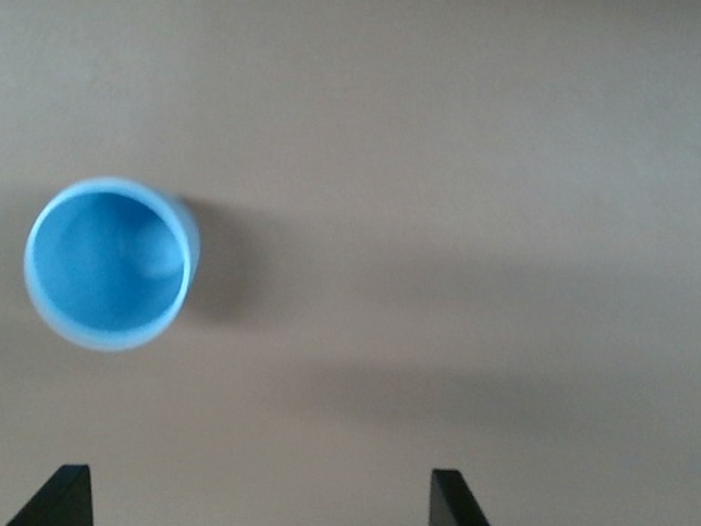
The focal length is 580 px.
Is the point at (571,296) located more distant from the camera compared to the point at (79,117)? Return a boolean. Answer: True
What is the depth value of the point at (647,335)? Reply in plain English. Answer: The point at (647,335) has a depth from the camera of 16.5 in.
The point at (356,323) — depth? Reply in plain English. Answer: The point at (356,323) appears at a camera distance of 15.5 in.
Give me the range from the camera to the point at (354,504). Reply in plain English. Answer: Seen from the camera, the point at (354,504) lies at a depth of 16.4 in.
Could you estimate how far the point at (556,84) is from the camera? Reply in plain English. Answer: In this image, the depth of the point at (556,84) is roughly 15.0 in.
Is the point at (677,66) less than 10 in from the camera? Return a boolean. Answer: False
